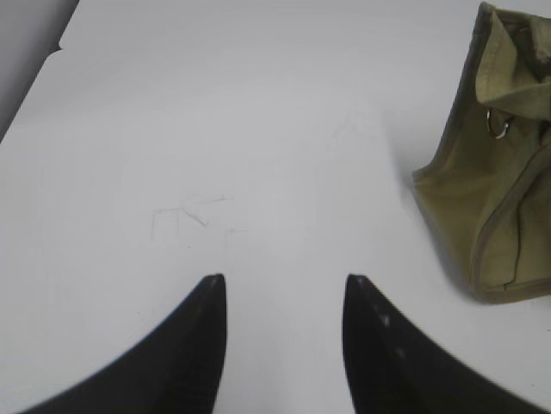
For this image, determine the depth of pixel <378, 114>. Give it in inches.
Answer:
21.7 in
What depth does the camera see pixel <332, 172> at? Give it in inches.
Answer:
19.1 in
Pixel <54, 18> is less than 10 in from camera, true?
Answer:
Nope
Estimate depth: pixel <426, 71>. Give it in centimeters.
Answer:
61.3 cm
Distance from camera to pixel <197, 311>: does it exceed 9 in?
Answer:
Nope
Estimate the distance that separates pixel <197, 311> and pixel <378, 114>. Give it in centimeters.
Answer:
49.9 cm
